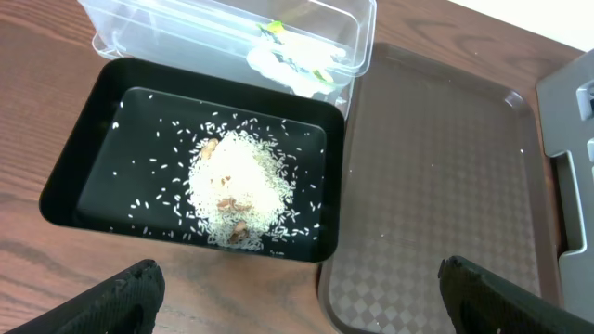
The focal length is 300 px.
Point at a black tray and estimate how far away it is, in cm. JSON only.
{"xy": [149, 96], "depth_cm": 35.6}
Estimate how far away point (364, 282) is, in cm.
33.0
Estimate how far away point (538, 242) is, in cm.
40.0
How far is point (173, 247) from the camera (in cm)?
30.3
